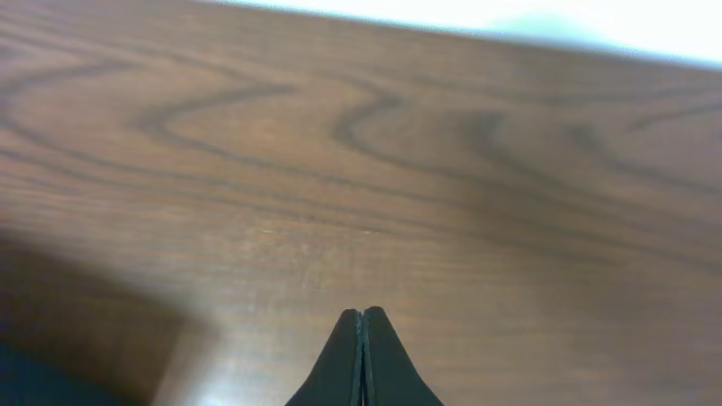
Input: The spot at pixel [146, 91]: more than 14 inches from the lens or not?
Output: no
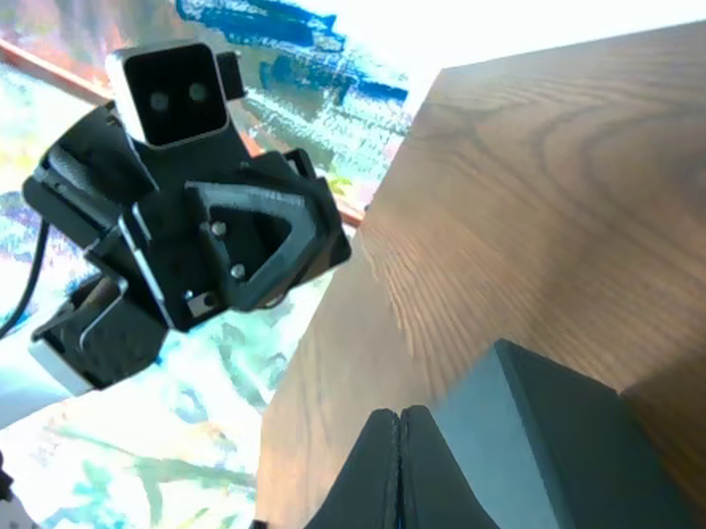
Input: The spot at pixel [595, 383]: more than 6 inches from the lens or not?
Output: yes
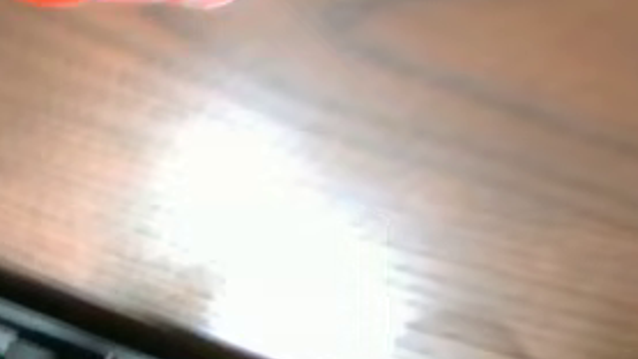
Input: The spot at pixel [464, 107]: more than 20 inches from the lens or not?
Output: no
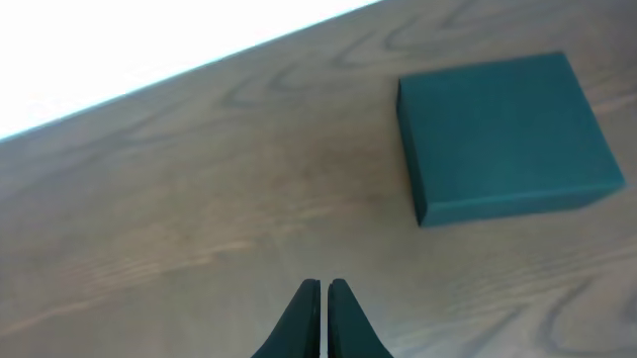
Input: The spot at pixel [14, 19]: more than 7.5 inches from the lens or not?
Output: yes
